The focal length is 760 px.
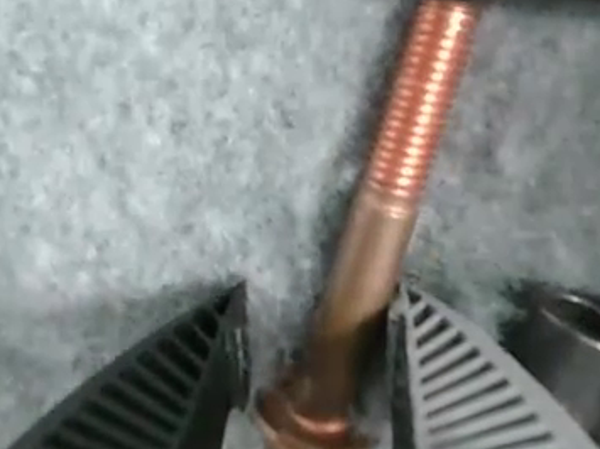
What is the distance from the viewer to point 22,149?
0.407 ft

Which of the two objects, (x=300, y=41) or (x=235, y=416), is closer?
(x=300, y=41)

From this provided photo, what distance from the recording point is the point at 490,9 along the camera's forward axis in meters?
0.11

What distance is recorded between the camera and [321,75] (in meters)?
0.11

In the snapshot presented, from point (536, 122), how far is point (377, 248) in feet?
0.10

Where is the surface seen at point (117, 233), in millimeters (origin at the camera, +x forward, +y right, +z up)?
(128, -31, -2)

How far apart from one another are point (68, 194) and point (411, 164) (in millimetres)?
57

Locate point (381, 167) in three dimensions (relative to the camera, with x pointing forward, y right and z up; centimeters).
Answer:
(11.5, 1.2, 0.9)

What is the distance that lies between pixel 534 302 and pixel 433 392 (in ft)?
0.10

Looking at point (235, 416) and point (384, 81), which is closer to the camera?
point (384, 81)

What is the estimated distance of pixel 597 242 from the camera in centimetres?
12.0

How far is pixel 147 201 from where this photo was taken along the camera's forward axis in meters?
0.12

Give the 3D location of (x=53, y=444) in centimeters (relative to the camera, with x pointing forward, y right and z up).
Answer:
(9.4, -3.0, -2.7)

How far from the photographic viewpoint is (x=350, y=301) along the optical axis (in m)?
0.12

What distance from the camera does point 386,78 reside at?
4.49 inches

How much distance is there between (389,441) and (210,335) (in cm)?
4.1

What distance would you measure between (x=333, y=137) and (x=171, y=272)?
0.121 ft

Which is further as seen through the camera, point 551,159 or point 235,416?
point 235,416

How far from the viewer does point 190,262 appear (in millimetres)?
129

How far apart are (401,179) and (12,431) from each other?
87 mm

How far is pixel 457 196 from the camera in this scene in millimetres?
120
